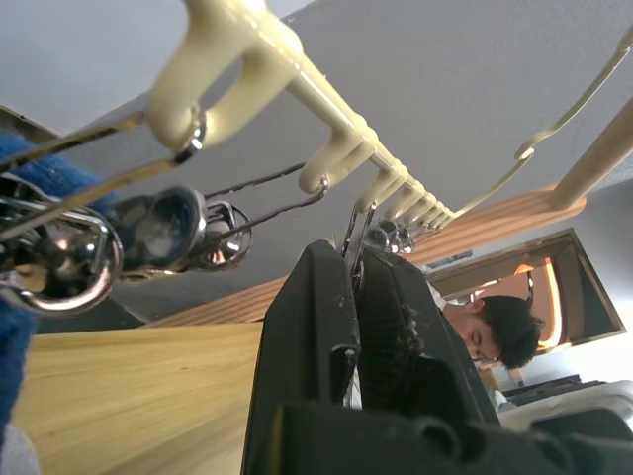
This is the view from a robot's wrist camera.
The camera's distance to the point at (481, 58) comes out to 21 inches.
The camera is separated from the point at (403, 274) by 3 inches.
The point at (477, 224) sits 22 inches from the camera.
